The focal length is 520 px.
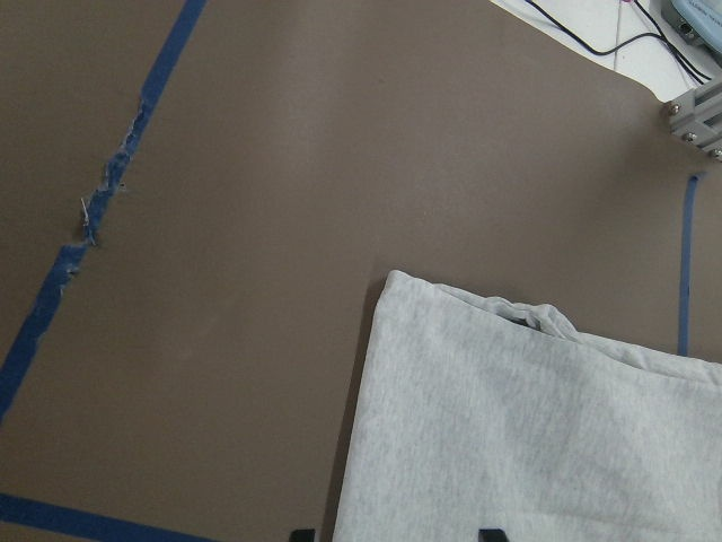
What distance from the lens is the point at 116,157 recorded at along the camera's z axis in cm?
26.9

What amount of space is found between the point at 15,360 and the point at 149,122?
13.5 cm

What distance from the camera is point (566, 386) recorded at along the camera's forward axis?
334mm

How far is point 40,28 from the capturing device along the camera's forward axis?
0.888 ft

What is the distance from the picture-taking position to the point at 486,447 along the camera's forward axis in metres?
0.302

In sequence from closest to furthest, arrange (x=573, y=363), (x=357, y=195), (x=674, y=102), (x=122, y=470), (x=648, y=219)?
(x=122, y=470) < (x=357, y=195) < (x=573, y=363) < (x=648, y=219) < (x=674, y=102)

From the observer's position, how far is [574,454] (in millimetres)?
326

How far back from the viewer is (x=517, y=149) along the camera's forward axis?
1.234 ft

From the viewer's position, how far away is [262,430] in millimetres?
263

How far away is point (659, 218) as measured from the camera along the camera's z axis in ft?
1.359

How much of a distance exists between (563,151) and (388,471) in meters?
0.266

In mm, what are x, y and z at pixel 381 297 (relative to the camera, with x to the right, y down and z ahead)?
(12, 14, 301)

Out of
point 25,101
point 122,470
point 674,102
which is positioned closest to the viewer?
point 122,470

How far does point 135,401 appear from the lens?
0.245 m

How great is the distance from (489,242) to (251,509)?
0.214m

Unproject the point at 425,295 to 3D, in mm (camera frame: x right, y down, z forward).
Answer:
(38, 13, 308)

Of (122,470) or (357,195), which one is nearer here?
(122,470)

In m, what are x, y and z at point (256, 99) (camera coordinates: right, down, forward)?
(-0.061, -0.102, 0.307)

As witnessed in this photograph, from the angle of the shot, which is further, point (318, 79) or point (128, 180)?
point (318, 79)

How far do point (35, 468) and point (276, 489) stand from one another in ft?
0.349

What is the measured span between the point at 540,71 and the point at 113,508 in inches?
15.72

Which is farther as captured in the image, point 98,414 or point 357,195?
point 357,195

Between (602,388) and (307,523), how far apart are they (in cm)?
21.1
